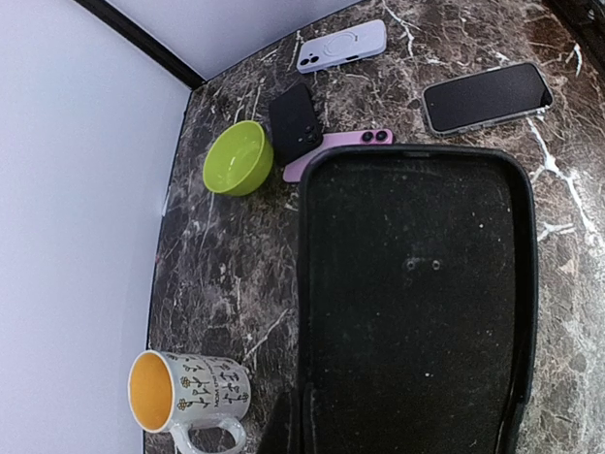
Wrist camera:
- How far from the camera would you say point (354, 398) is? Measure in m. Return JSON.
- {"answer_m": 0.089}
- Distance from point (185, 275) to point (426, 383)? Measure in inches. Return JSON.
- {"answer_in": 18.1}
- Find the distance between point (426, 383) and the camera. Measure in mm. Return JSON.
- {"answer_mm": 88}
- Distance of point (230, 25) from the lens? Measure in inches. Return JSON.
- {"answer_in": 24.8}
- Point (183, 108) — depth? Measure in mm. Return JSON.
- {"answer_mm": 731}
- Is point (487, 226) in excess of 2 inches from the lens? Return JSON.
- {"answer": true}
